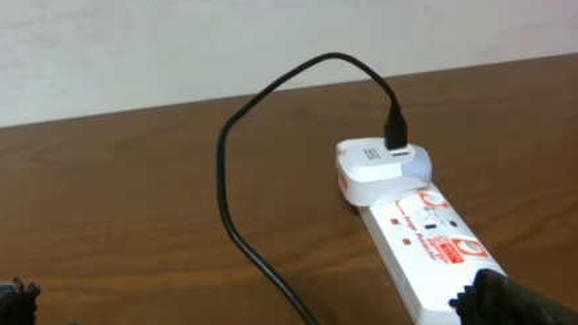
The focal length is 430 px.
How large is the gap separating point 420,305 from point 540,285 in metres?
0.09

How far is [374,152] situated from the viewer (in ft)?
1.16

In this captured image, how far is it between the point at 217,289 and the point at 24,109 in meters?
0.44

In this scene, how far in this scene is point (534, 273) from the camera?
0.32 m

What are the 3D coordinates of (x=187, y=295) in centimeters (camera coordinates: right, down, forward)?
(-7.5, 9.8, 31.2)

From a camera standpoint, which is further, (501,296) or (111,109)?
(111,109)

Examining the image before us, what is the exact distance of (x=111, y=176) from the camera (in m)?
0.45

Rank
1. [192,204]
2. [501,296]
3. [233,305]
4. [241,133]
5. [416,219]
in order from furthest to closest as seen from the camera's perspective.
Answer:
[241,133] → [192,204] → [416,219] → [233,305] → [501,296]

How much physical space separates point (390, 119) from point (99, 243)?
0.877 ft

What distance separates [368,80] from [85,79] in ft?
1.29

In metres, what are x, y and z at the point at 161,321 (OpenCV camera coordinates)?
(-0.089, 0.111, 0.292)

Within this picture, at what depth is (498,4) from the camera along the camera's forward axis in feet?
2.04

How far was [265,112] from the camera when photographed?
0.56m

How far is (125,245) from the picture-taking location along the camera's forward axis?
0.36 meters

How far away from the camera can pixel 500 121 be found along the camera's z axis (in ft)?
1.65

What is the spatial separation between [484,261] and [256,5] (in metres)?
0.42

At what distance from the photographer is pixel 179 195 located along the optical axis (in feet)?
1.37

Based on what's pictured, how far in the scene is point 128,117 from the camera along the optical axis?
0.58 metres

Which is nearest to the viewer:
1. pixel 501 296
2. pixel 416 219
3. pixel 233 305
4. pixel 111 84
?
pixel 501 296

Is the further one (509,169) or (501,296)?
(509,169)

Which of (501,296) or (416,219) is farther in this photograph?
(416,219)

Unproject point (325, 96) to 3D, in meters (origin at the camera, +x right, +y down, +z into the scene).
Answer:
(0.047, -0.088, 0.589)

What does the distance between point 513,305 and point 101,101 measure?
60.1cm
